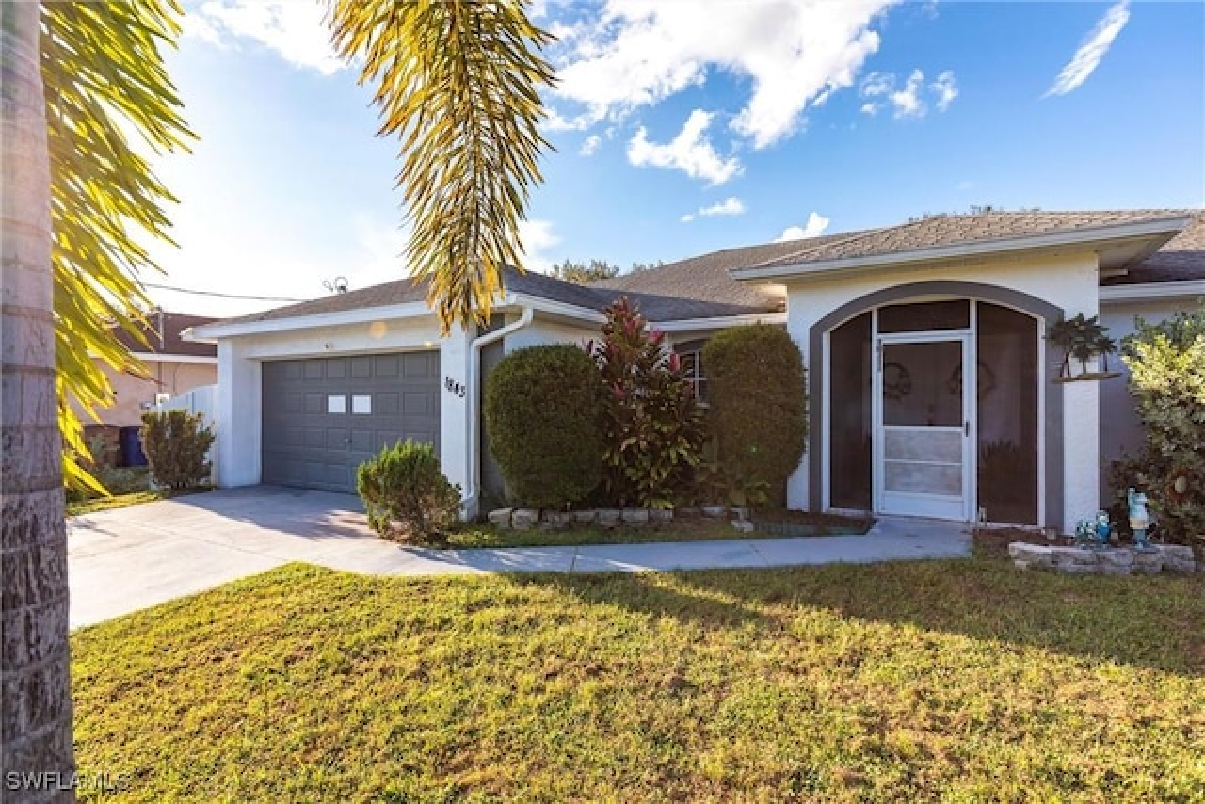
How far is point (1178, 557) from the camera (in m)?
5.574
